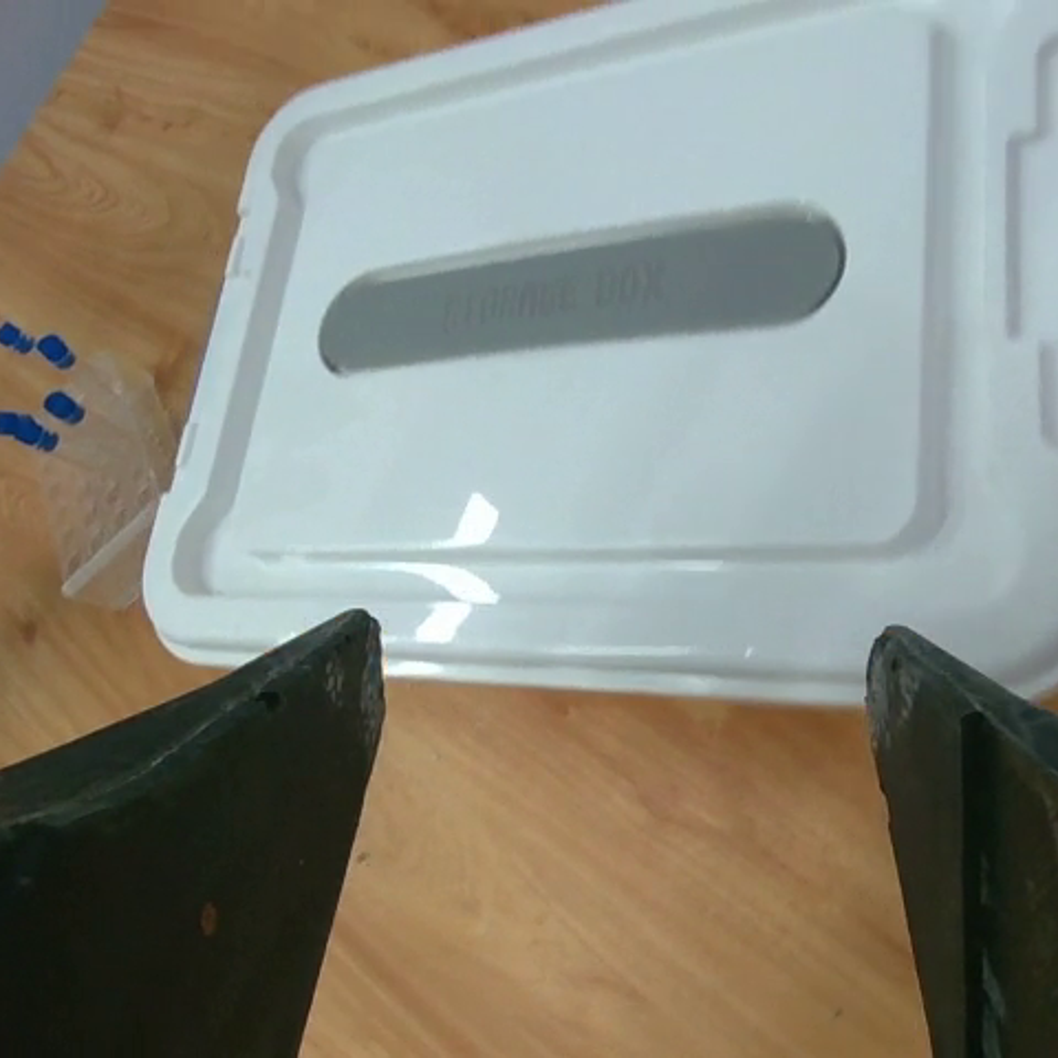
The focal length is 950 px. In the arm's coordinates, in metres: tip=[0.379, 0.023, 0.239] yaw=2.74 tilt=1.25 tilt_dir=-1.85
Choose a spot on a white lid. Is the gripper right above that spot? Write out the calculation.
White lid: at (646, 512)
Going straight down, the gripper lands at: (759, 709)
Error right in the picture ≈ -0.024 m
Error up in the picture ≈ 0.049 m
Picture right, in the arm's axes = (cos(yaw), sin(yaw)) = (cos(2.74), sin(2.74)) = (-0.920, 0.391)
Picture up, in the arm's axes = (-sin(yaw), cos(yaw)) = (-0.391, -0.920)
Move = error right · picture right + error up · picture up = -0.024 · (-0.920, 0.391) + 0.049 · (-0.391, -0.920) = (0.003, -0.054) m
New position = tip + move = (0.379, 0.023) + (0.003, -0.054) = (0.382, -0.031) m
Length of the move = √(0.003² + (-0.054)²) = 0.054 m
Lined up (within 0.02 m)? 0.054 ≥ 0.02, so no
